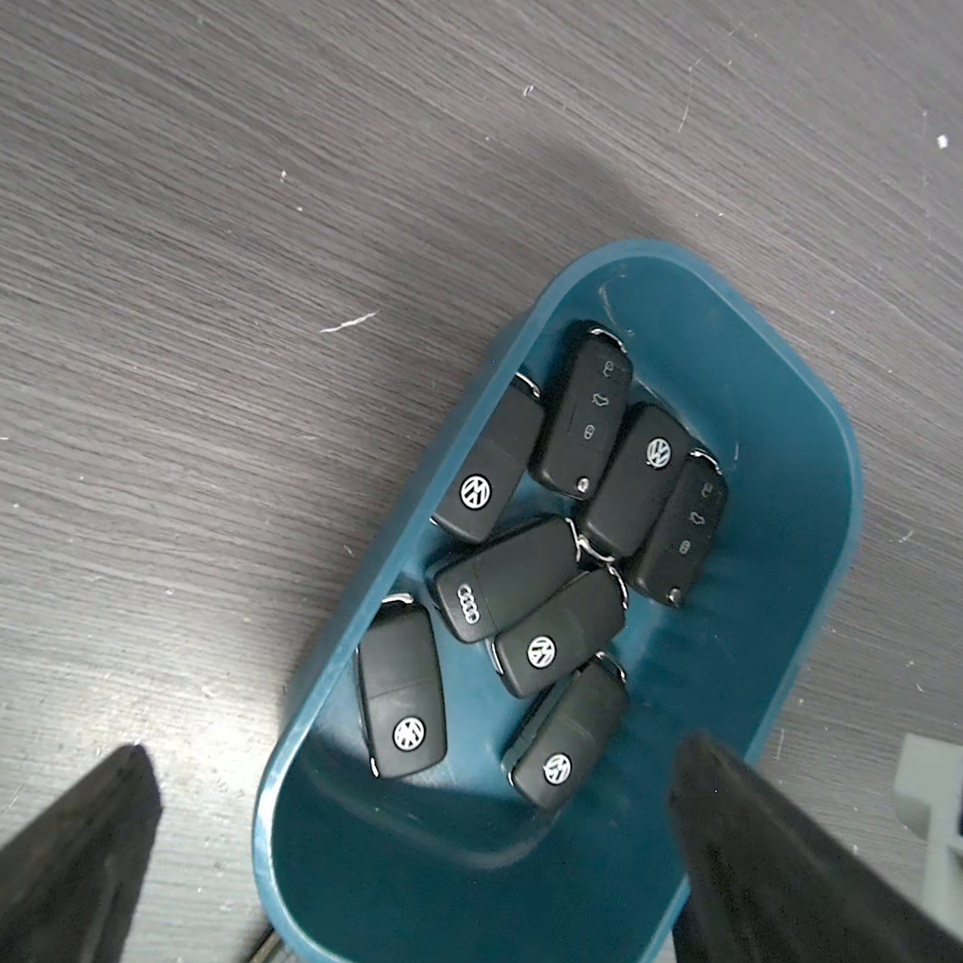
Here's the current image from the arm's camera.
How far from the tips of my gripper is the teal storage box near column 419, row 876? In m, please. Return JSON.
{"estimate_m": 0.167}
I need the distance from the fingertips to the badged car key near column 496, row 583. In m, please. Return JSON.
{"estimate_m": 0.132}
